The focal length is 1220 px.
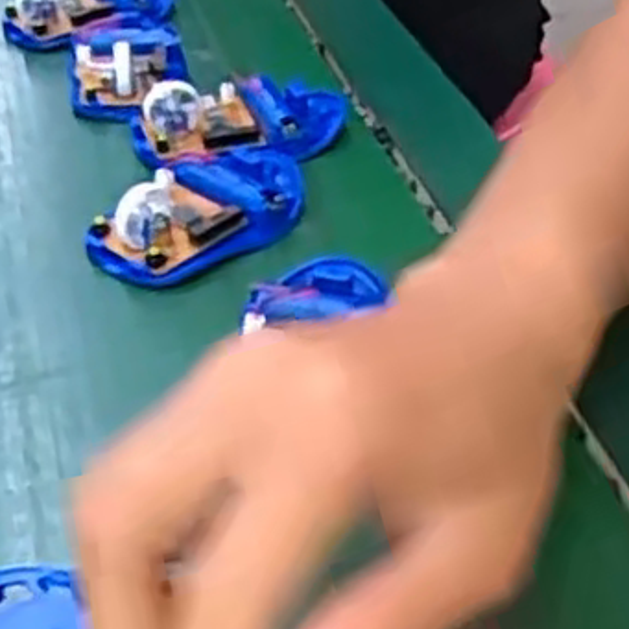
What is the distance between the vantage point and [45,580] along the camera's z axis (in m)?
0.33

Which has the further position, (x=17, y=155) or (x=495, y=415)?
(x=17, y=155)

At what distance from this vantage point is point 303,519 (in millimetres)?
247

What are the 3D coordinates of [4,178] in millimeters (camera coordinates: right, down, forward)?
(-133, -58, 514)

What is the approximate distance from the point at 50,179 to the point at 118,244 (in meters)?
0.07

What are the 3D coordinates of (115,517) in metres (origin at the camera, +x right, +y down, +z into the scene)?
(-0.040, 0.041, 0.250)

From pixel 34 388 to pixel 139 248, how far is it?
0.08 metres

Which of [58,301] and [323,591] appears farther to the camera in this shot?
[58,301]

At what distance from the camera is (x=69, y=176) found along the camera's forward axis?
52.2cm

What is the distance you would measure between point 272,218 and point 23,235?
3.93 inches

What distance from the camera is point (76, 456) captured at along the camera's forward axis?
39.1 cm

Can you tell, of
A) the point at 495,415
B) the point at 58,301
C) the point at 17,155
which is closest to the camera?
the point at 495,415

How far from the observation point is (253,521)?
248 millimetres

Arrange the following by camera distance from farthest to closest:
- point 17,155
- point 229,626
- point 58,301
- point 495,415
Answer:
1. point 17,155
2. point 58,301
3. point 495,415
4. point 229,626

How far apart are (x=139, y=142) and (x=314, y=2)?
0.606ft

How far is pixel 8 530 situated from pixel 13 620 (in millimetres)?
63

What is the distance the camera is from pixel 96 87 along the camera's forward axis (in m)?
0.56

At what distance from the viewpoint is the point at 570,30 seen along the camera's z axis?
233.5 centimetres

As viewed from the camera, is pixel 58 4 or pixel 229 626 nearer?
pixel 229 626

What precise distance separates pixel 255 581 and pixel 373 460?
34 mm

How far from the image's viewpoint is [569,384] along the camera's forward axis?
0.32m

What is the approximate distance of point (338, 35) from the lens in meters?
0.65

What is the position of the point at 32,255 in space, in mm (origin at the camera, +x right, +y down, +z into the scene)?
(-110, -23, 468)
